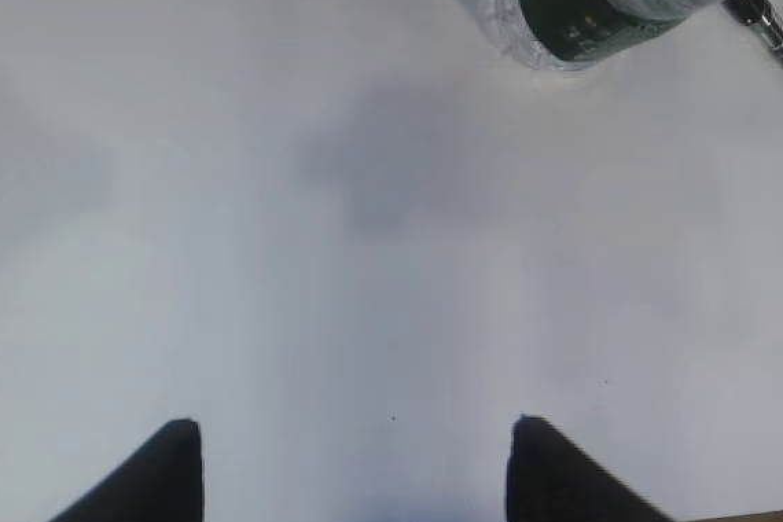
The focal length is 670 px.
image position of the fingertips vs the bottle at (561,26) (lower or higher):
Lower
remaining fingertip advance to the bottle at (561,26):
172 mm
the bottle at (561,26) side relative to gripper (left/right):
Right
